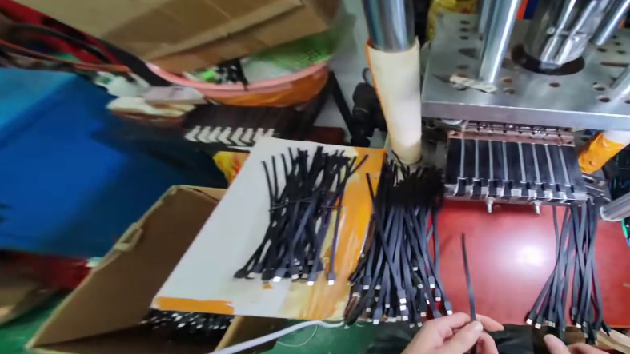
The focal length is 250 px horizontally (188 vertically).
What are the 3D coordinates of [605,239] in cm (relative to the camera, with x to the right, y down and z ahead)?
(45.6, 12.5, 25.1)

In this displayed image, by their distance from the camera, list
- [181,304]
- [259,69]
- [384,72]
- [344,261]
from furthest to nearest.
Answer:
1. [259,69]
2. [181,304]
3. [344,261]
4. [384,72]

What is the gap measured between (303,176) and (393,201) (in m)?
0.172

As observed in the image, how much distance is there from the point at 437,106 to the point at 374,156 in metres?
0.271

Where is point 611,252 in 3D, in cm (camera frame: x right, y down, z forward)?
(45.4, 15.2, 23.4)

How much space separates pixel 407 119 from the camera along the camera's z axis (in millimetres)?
387

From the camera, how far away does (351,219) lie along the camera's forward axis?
16.80 inches

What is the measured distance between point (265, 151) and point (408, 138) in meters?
0.282

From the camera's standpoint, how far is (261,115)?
2.311 feet

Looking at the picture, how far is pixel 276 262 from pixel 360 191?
0.187 metres

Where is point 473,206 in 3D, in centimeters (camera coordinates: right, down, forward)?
(24.8, 5.8, 37.2)

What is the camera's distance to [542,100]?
0.241 metres

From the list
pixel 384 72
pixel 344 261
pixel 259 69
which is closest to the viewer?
pixel 384 72

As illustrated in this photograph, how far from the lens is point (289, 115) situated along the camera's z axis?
703 millimetres

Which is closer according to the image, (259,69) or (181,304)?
(181,304)

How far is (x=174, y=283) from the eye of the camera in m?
0.457

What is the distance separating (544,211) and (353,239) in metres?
0.335

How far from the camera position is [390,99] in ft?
1.189

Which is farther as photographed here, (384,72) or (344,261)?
(344,261)

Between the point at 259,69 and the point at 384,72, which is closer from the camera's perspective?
the point at 384,72

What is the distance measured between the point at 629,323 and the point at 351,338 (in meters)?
1.072

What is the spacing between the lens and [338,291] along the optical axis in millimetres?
352

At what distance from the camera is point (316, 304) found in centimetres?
35.4
